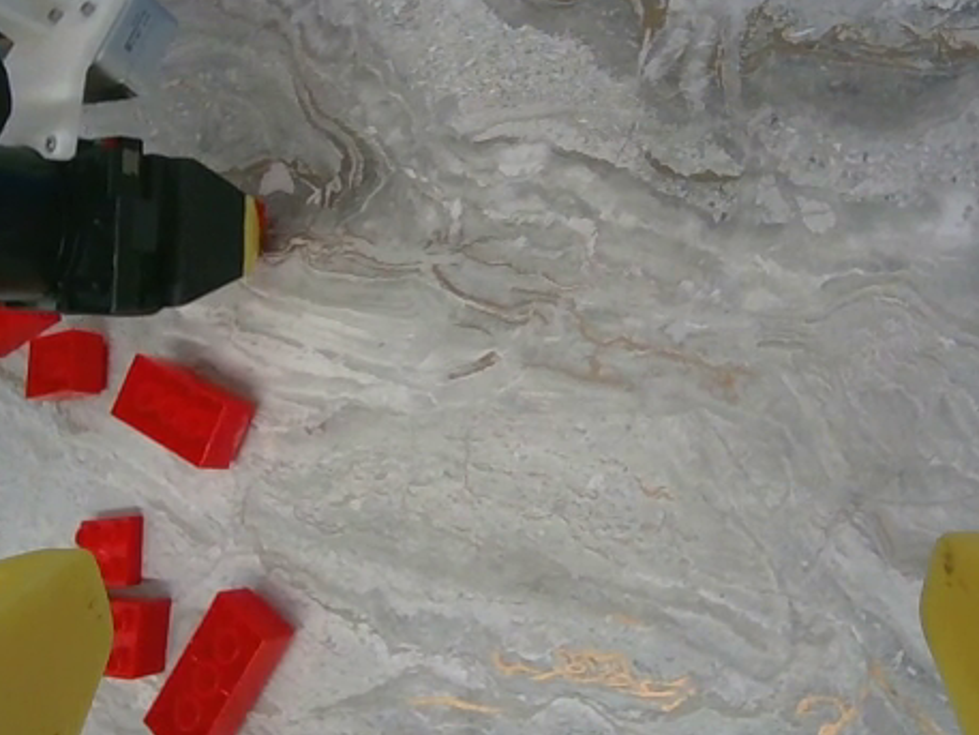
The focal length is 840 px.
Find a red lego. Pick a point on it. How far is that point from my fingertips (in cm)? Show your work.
Where the fingertips would meet: pixel (516, 581), depth ≈ 9.3 cm
Red lego: pixel (238, 643), depth ≈ 33.8 cm
Forward = object depth - fingertip depth = 33.8 - 9.3 = 24.5 cm
Right of the fingertips ≈ -11.0 cm
Down from the fingertips ≈ 11.9 cm
Total distance = √(forward² + right² + down²) = √(24.5² + (-11.0)² + 11.9²) = 29.4 cm
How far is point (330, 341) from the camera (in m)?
0.383
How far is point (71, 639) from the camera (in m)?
0.087
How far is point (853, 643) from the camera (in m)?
0.274
